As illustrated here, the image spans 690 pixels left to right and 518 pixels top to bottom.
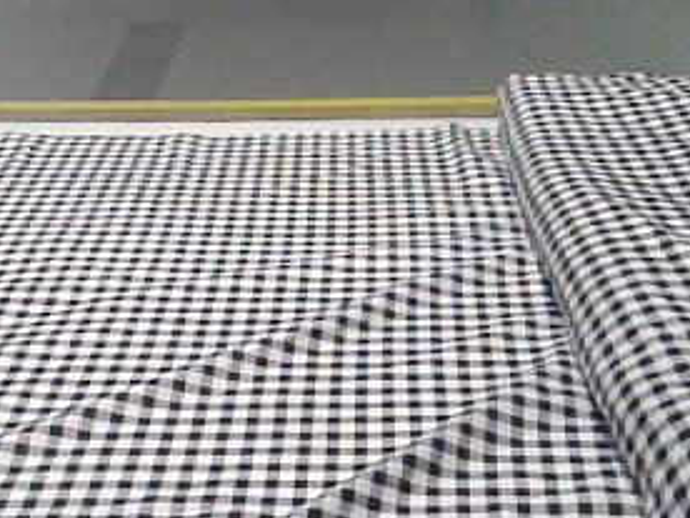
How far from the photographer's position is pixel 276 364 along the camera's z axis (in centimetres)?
102.0

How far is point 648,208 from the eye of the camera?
1093 millimetres

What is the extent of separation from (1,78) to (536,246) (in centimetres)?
261.6

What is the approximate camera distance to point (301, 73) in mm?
3425

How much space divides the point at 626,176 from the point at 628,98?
222 millimetres

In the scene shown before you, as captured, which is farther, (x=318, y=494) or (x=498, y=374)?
(x=498, y=374)

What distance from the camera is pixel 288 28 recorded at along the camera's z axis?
382.5 centimetres

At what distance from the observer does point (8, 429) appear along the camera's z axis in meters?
0.946

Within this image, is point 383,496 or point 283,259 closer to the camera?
point 383,496

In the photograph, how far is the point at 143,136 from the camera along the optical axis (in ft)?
5.013

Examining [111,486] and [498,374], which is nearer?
[111,486]

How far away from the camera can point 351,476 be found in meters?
0.875

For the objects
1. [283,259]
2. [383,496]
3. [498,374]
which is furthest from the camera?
[283,259]

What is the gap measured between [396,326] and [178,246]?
278 millimetres

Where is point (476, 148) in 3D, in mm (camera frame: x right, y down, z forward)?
(155, -128, 1458)

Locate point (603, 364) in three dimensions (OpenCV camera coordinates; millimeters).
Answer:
(195, 79, 920)

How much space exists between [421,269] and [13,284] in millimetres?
383

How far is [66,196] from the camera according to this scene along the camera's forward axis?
1.365 meters

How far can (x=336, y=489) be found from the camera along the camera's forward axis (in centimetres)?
84.7

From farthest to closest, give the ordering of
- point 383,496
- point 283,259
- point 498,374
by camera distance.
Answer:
point 283,259
point 498,374
point 383,496

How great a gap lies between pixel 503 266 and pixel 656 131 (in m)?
0.245

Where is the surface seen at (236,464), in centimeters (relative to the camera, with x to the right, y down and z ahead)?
(-7.8, 14.9, 89.2)

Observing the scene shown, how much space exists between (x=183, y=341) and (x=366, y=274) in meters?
0.199
